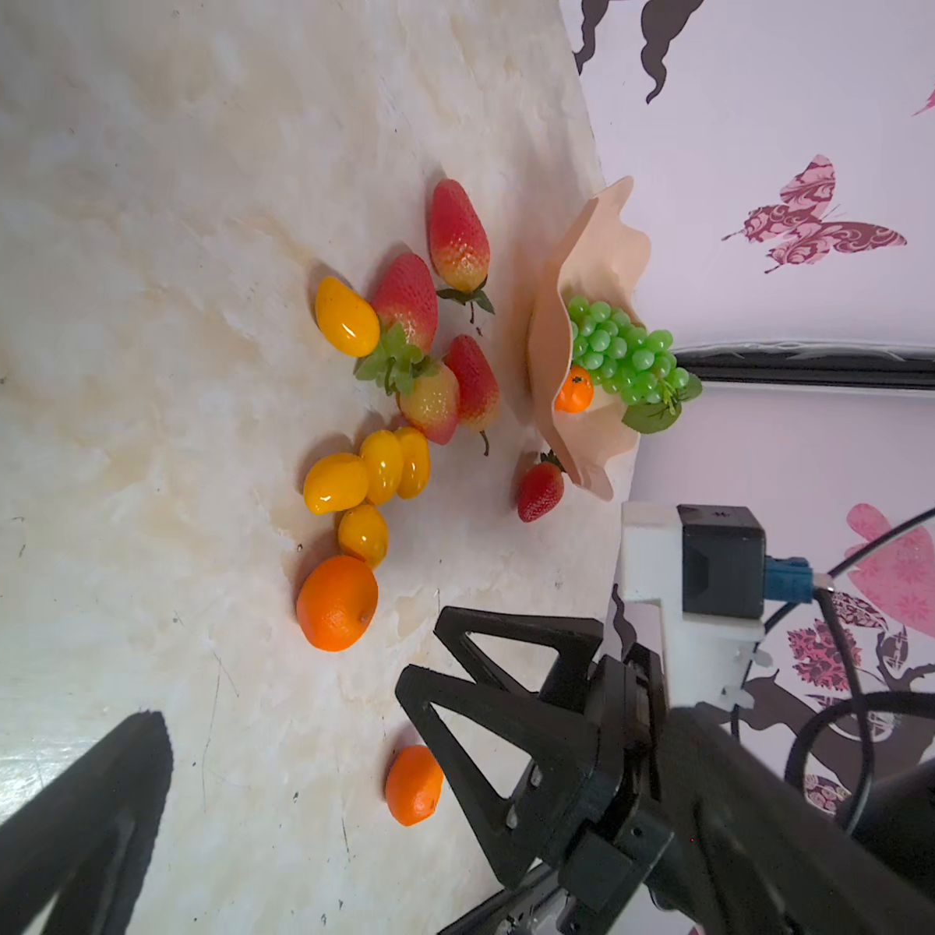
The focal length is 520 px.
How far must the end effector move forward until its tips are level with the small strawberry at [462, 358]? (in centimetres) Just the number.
25.7
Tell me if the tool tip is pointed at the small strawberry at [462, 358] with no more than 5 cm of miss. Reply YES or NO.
YES.
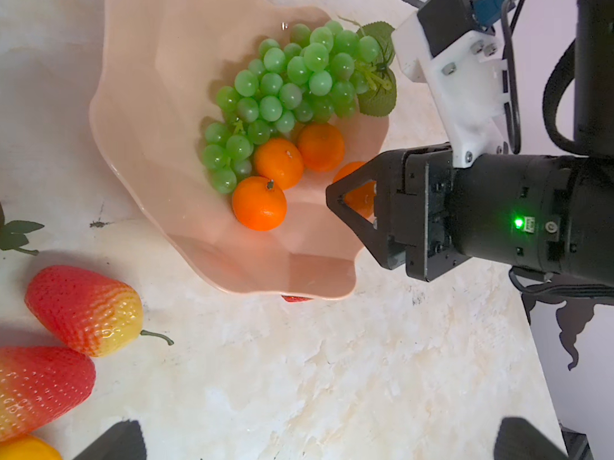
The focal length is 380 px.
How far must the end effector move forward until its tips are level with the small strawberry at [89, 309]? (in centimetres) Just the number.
9.8
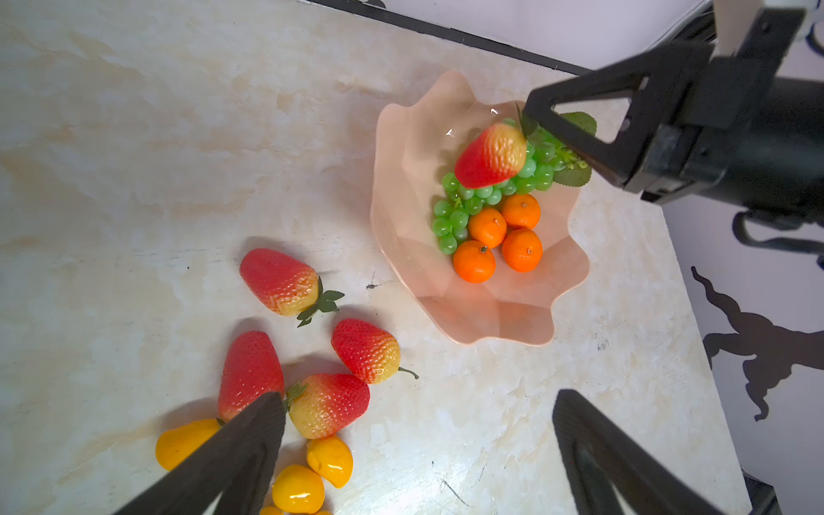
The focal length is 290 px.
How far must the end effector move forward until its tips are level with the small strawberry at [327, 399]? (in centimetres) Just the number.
7.6
